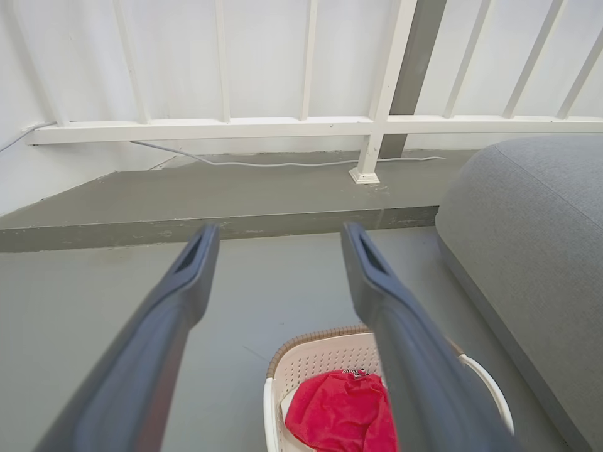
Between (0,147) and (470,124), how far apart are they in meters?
1.149

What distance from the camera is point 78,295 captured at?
23.92 inches

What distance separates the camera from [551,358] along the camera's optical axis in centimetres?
46.6

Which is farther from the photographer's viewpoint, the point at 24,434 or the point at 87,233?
the point at 87,233

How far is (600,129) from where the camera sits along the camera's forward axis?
950mm

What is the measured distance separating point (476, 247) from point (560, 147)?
217mm

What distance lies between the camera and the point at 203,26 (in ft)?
2.552

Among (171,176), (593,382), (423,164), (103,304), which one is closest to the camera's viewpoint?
(593,382)

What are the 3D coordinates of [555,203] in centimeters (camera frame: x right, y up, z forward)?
(37.2, 3.3, 47.4)

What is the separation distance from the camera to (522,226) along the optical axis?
1.668 ft

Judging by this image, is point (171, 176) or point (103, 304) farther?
point (171, 176)

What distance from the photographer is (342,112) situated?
102.7cm

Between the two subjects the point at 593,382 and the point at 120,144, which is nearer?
the point at 593,382

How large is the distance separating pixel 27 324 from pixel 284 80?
2.926 feet

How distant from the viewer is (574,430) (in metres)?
0.442

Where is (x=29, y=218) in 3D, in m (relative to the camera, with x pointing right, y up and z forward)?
(-0.652, 0.016, 0.657)

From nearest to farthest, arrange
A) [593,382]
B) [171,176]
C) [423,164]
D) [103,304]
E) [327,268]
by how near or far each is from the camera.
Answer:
[593,382], [103,304], [327,268], [171,176], [423,164]

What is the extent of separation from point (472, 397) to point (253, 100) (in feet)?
3.264

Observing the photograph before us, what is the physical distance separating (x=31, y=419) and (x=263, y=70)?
953mm

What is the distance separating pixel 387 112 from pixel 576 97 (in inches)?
21.63

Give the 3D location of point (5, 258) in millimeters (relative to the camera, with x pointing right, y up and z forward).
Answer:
(-710, -81, 651)

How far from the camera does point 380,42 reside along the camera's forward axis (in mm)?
909

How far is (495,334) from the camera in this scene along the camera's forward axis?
0.601 metres
